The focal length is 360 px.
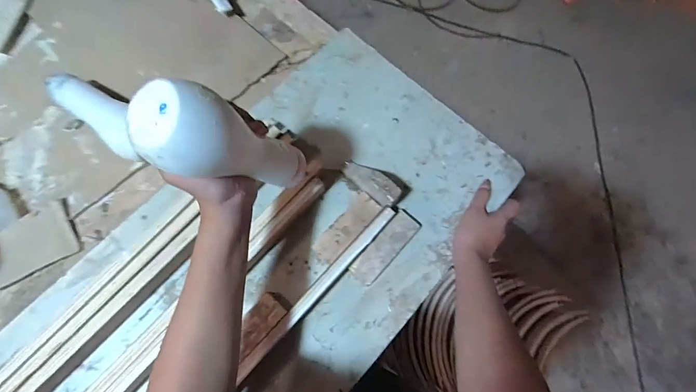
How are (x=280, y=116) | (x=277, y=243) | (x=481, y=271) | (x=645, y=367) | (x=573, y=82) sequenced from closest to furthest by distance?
(x=481, y=271)
(x=277, y=243)
(x=280, y=116)
(x=645, y=367)
(x=573, y=82)

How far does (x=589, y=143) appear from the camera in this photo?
1385mm

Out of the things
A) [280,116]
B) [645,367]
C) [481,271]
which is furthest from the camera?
[645,367]

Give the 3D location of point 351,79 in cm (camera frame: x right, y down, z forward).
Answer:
(0.6, -17.2, 52.8)

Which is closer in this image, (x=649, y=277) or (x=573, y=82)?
(x=649, y=277)

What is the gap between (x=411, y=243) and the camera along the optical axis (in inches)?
18.52

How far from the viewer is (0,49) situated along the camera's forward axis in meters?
0.539

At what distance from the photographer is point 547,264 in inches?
52.83

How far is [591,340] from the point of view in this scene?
1.224m

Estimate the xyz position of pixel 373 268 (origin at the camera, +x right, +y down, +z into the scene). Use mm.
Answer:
(31, 89, 439)

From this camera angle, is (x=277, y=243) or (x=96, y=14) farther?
(x=96, y=14)

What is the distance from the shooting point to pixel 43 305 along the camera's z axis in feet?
1.440

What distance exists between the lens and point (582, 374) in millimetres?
1185

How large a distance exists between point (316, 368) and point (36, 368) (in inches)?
11.85

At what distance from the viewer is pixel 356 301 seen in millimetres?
444

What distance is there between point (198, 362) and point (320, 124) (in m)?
0.336

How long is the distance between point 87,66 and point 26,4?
0.144 metres

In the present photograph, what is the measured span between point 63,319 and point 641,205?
1665 millimetres

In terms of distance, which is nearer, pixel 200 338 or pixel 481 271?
pixel 200 338

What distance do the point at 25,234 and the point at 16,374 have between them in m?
0.174

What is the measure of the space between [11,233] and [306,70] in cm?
44.9

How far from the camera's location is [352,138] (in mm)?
504

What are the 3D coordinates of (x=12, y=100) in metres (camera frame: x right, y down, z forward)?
(-0.486, -0.138, 0.520)
